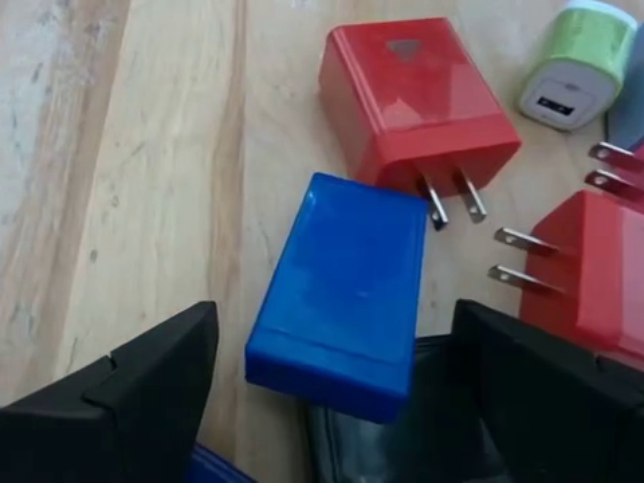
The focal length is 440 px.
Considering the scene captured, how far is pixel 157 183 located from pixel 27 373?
2.51 inches

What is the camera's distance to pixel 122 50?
154 mm

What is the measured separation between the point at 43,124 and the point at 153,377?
0.367ft

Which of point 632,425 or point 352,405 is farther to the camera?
point 352,405

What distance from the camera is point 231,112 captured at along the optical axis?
150mm

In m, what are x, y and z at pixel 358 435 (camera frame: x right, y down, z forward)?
(0.008, 0.043, 0.097)

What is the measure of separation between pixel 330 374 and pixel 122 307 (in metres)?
0.06

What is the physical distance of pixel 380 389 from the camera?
0.285 feet

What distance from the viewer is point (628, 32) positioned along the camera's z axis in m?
0.16

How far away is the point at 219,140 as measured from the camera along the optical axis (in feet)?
0.47

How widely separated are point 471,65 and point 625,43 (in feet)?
0.20

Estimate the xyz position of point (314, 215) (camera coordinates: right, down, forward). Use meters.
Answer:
(-0.002, -0.007, 0.111)

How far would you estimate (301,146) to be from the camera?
0.15m

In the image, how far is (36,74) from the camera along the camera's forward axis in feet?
0.47

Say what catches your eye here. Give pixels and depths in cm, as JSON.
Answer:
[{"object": "glossy smooth blue plastic block", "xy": [340, 295], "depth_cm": 9.7}, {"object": "grained wooden worktop", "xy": [36, 175], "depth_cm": 12.8}, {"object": "shiny red plug", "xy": [413, 99], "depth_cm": 12.9}]

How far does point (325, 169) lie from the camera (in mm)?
145

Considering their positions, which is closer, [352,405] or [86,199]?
[352,405]

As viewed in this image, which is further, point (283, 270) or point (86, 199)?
point (86, 199)
